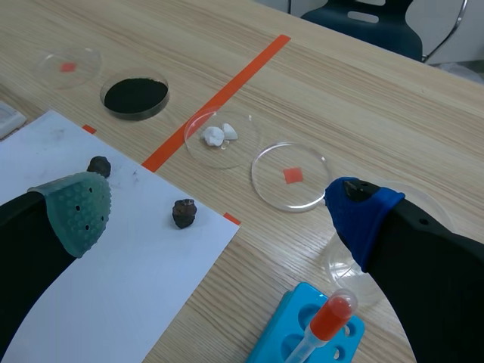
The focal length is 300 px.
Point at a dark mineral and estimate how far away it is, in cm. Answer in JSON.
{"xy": [184, 208], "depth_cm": 28.7}
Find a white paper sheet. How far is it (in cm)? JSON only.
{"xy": [107, 310], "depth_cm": 25.5}
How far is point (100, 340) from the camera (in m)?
0.243
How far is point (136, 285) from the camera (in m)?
0.267
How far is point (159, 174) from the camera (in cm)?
33.1
